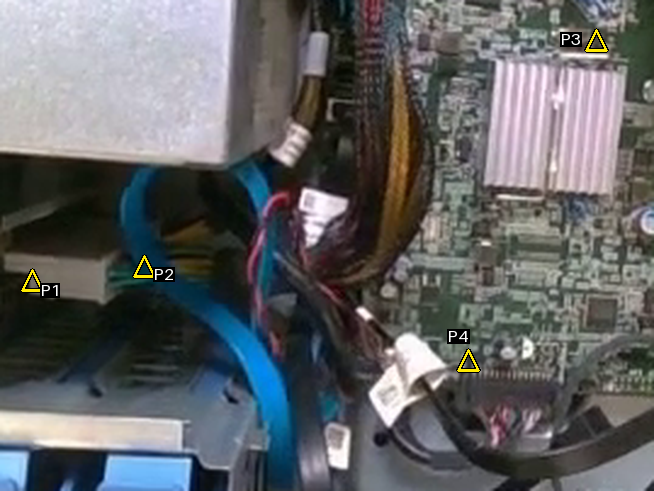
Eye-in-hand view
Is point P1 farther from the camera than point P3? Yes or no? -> no
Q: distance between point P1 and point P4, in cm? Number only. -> 14.9
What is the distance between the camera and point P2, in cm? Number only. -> 25.0
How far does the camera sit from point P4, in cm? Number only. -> 32.6
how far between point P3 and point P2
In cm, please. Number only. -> 16.2
